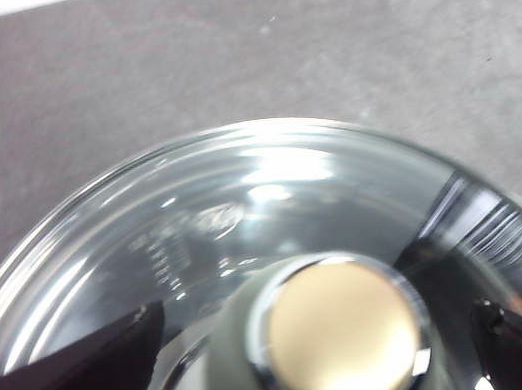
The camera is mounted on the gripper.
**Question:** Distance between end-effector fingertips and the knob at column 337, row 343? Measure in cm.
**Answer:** Roughly 1.8 centimeters.

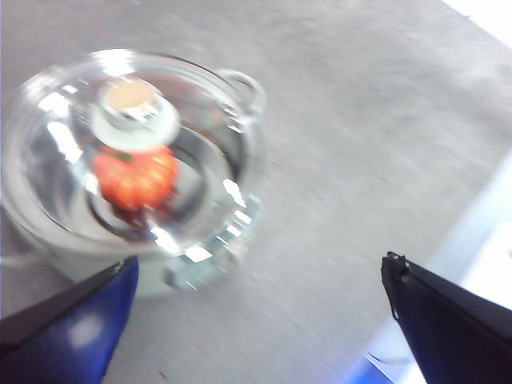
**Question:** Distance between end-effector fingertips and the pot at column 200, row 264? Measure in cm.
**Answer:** Roughly 22.5 centimeters.

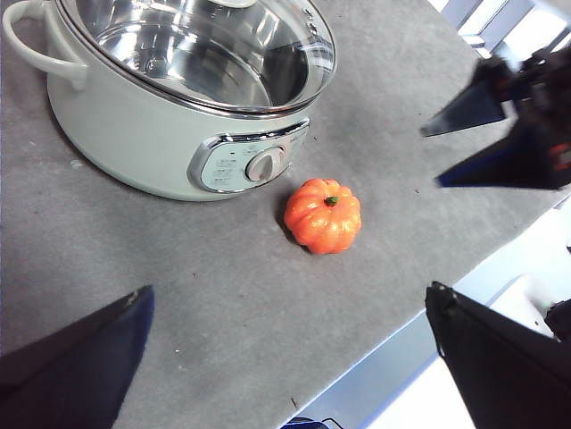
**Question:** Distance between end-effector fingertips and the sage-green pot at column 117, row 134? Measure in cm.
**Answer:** Roughly 25.8 centimeters.

